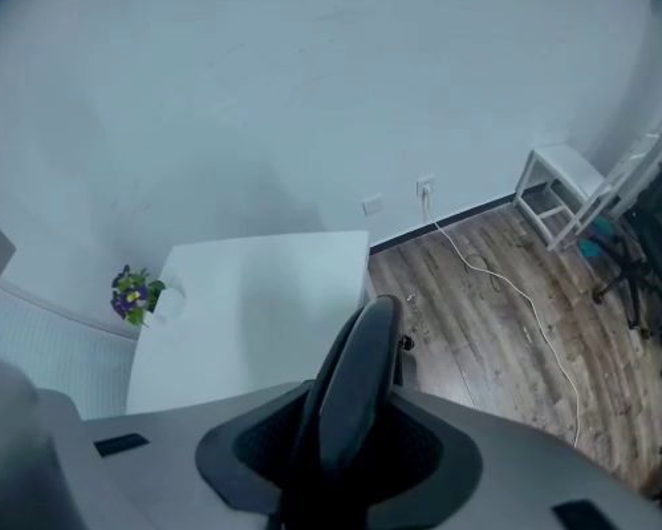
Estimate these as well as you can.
Of the spot at pixel (x=167, y=261) and the spot at pixel (x=333, y=265), the one sitting further away is the spot at pixel (x=167, y=261).
In camera coordinates, the spot at pixel (x=415, y=253) has a depth of 43 inches.
The z-distance from the camera to the spot at pixel (x=305, y=177) is 26 inches.
